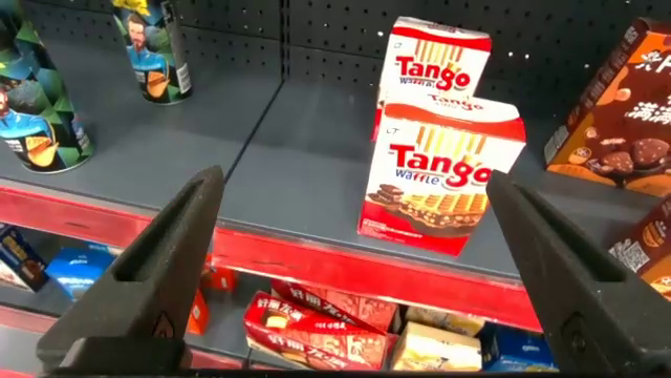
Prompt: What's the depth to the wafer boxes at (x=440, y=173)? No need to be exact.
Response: Looks like 27 centimetres.

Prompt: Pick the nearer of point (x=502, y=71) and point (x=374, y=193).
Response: Point (x=374, y=193) is nearer the lens.

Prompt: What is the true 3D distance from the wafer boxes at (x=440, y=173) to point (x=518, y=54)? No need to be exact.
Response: 33 centimetres or so.

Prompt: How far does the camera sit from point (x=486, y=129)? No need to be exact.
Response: It's roughly 24 centimetres from the lens.

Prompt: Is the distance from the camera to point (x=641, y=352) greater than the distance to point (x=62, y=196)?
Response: Nope

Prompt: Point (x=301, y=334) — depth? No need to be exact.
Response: 59 centimetres, roughly.

